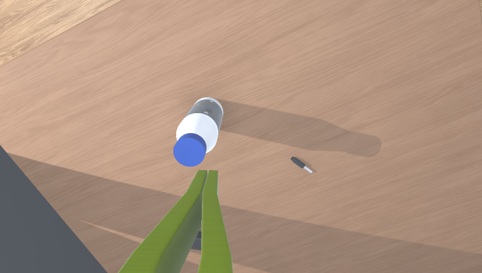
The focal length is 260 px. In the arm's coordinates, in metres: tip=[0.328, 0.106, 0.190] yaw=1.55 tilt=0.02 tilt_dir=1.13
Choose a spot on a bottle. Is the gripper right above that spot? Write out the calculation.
Bottle: at (198, 132)
Spot straight below the gripper: (228, 98)
Error right in the image ≈ -0.024 m
Error up in the image ≈ -0.008 m
Image right, in the arm's axes = (cos(yaw), sin(yaw)) = (cos(1.55), sin(1.55)) = (0.021, 1.000)
Image up, in the arm's axes = (-sin(yaw), cos(yaw)) = (-1.000, 0.021)
Move = error right × image right + error up × image up = -0.024 × (0.021, 1.000) + (-0.008) × (-1.000, 0.021) = (0.007, -0.024) m
Goal = tip + move = (0.328, 0.106) + (0.007, -0.024) = (0.335, 0.082) m
Distance to move = √(0.007² + (-0.024)²) = 0.025 m
Lined up (within 0.02 m)? 0.025 ≥ 0.02, so no
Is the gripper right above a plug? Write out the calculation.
Plug: at (300, 164)
Spot straight below the gripper: (228, 98)
Error right in the image ≈ 0.111 m
Error up in the image ≈ -0.100 m
Image right, in the arm's axes = (cos(yaw), sin(yaw)) = (cos(1.55), sin(1.55)) = (0.021, 1.000)
Image up, in the arm's axes = (-sin(yaw), cos(yaw)) = (-1.000, 0.021)
Move = error right × image right + error up × image up = 0.111 × (0.021, 1.000) + (-0.100) × (-1.000, 0.021) = (0.102, 0.109) m
Goal = tip + move = (0.328, 0.106) + (0.102, 0.109) = (0.430, 0.215) m
Distance to move = √(0.102² + 0.109²) = 0.149 m
Lined up (within 0.02 m)? 0.149 ≥ 0.02, so no
